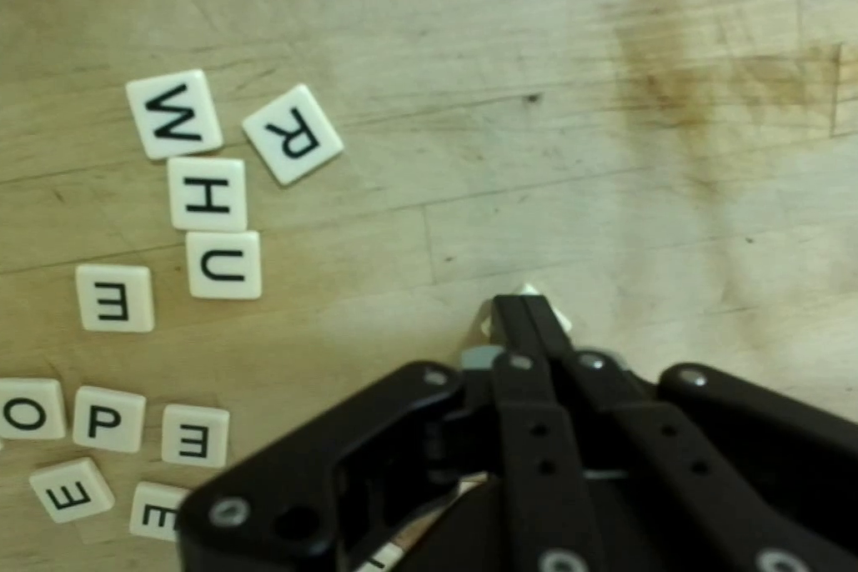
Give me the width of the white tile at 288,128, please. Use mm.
~19 millimeters
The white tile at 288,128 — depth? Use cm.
~15.0 centimeters
